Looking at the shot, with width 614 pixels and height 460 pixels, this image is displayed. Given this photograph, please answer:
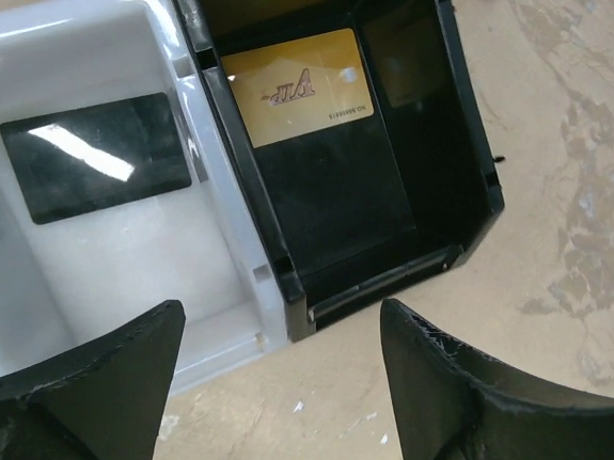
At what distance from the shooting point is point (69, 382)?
74mm

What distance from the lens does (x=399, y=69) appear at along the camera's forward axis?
0.233 metres

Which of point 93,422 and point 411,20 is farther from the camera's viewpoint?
point 411,20

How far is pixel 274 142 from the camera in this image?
0.825ft

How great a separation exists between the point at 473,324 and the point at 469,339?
1.2 cm

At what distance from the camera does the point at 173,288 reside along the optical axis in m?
0.245

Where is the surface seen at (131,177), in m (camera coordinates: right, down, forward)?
(-0.098, -0.029, 0.232)

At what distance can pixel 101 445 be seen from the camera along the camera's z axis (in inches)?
3.34

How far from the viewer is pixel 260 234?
0.175 metres

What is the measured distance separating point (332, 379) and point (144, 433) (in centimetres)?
18.5

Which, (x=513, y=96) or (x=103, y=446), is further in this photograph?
(x=513, y=96)

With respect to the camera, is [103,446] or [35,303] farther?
[35,303]

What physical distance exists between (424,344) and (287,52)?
0.204 m

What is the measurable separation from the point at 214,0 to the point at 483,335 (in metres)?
0.277

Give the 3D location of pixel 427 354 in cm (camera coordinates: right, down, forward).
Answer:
(2.8, 2.9, 9.4)

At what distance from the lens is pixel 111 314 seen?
23.7cm

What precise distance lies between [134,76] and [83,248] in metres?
0.100

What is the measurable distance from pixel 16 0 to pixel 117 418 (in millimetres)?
226

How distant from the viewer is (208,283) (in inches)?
9.84

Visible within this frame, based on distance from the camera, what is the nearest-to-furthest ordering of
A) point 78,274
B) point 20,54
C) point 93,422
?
point 93,422 → point 20,54 → point 78,274

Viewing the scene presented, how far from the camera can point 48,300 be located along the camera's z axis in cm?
22.7

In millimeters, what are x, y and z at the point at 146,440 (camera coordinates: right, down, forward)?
(-44, 57, 110)

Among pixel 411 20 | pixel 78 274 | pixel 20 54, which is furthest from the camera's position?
pixel 78 274
